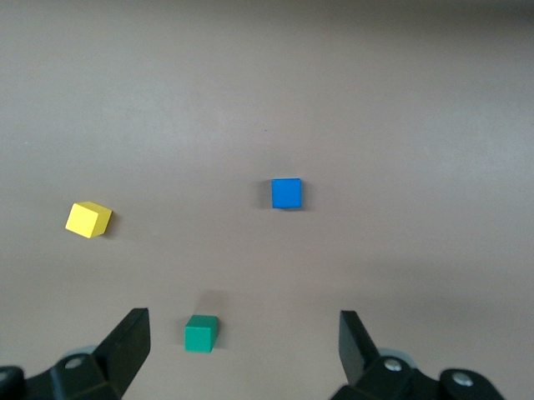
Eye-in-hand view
(1) If this camera image were flipped horizontally once, which side of the royal blue matte cube at (286, 187) would the yellow cube at (88, 220) be on: right or left?
Solution: Right
(2) To push the royal blue matte cube at (286, 187) closer to the yellow cube at (88, 220), which way in the camera image should the gripper shove it, left or right?
Solution: Left
